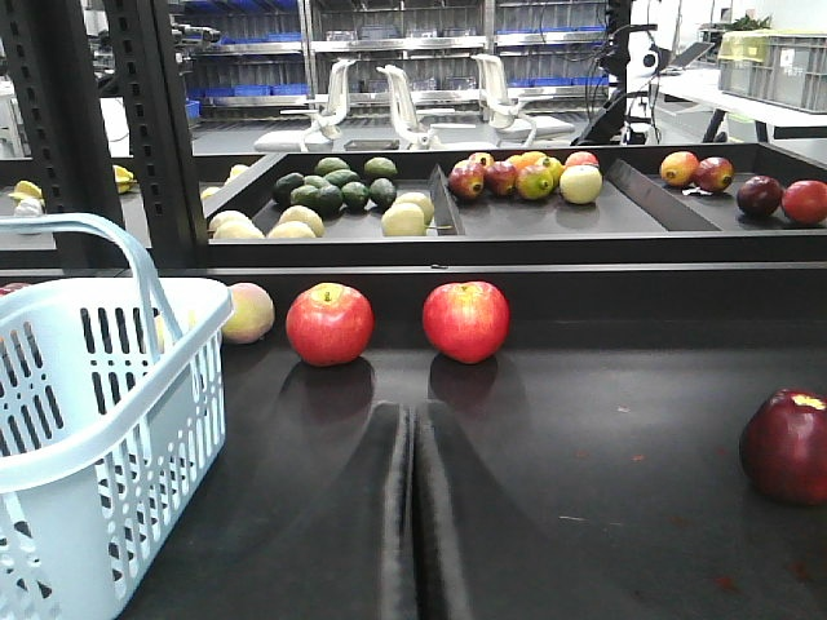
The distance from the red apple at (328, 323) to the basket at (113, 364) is 213 mm.
